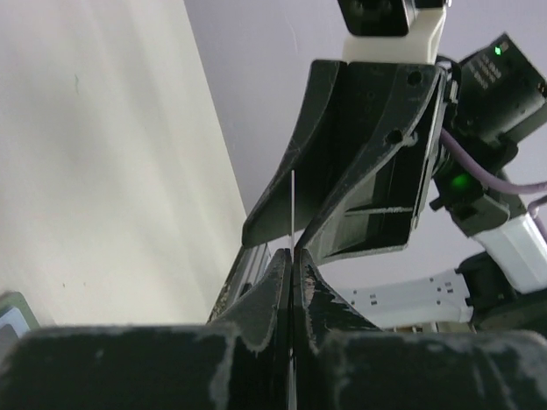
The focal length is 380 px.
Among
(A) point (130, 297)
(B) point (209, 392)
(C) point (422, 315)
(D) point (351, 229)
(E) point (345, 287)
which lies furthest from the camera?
(E) point (345, 287)

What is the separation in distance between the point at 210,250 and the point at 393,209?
0.384m

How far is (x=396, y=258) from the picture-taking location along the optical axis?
0.818 m

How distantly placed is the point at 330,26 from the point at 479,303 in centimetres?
51.6

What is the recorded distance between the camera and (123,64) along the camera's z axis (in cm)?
41.9

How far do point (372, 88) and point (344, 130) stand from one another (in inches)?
1.17

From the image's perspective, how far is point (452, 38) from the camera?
24.62 inches

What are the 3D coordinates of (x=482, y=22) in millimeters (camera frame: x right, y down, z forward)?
(349, -305, 606)

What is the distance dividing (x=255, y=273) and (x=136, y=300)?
35.6 cm

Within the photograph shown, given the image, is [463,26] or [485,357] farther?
[463,26]

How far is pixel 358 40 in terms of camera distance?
0.228 metres

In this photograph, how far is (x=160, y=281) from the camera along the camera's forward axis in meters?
0.406

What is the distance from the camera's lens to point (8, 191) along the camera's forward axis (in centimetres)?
25.0

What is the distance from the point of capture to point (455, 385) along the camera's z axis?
2.9 centimetres

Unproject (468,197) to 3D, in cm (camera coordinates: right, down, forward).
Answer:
(15.9, -0.6, 29.8)

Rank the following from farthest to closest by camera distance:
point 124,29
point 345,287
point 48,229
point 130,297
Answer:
point 345,287
point 124,29
point 130,297
point 48,229

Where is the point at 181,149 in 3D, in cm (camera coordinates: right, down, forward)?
(-12.4, -7.6, 52.7)

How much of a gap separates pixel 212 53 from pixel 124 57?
31.9cm

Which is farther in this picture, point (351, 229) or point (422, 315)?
point (422, 315)

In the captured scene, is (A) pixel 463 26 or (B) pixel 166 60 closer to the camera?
(B) pixel 166 60

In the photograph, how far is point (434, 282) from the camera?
510 millimetres

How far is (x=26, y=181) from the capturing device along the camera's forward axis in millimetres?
265

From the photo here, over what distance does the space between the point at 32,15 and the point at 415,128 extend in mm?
298
